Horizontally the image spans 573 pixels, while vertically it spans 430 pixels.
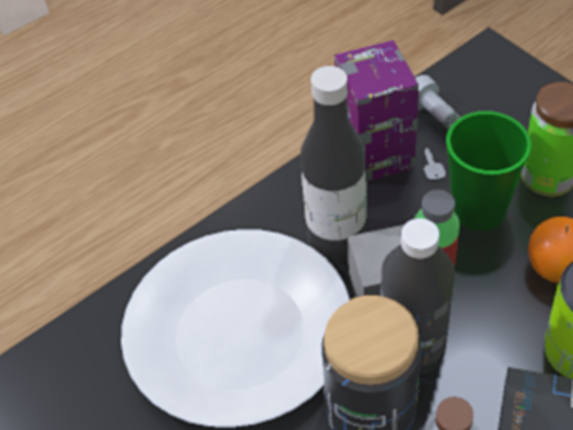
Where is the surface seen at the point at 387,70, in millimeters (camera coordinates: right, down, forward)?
(102, -147, 961)

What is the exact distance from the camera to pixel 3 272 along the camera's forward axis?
6.795 ft

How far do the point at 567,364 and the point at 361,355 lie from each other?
222 mm

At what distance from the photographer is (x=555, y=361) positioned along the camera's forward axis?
2.861 feet

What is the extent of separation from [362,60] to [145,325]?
1.105ft

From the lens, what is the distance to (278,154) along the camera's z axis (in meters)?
2.218

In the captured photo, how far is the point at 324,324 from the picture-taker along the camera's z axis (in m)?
0.921

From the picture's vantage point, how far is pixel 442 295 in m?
0.797

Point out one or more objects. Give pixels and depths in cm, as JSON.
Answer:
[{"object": "jar", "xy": [370, 372], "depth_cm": 74.9}]

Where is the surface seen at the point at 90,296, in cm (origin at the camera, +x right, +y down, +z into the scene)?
(-19.1, 8.0, 97.6)

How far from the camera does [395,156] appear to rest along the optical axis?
1022mm

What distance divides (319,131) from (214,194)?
4.335 feet

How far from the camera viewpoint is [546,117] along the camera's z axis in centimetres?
92.4

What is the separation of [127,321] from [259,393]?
144 millimetres

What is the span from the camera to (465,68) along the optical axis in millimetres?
1139

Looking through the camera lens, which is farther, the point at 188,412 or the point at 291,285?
the point at 291,285
